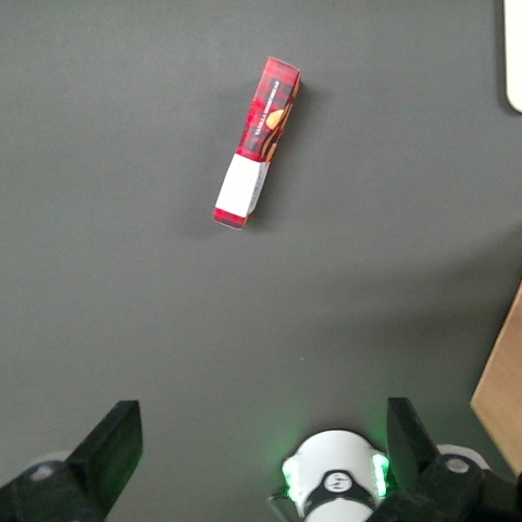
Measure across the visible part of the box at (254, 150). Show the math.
Physical size ≈ 21.0 cm
Edge pixels: (227, 225), (287, 63)
Apparent size = √((287 − 227)² + (225 − 63)²) = 173 px
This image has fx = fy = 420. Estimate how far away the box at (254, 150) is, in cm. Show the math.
Depth = focal length × physical size ÷ apparent size = 420 × 21.0 ÷ 173 = 51.0 cm
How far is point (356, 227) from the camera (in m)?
0.65
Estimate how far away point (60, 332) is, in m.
0.71
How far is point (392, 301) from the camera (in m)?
0.68
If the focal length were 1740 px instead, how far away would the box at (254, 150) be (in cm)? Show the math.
Depth = focal length × physical size ÷ apparent size = 1740 × 21.0 ÷ 173 = 211.2 cm
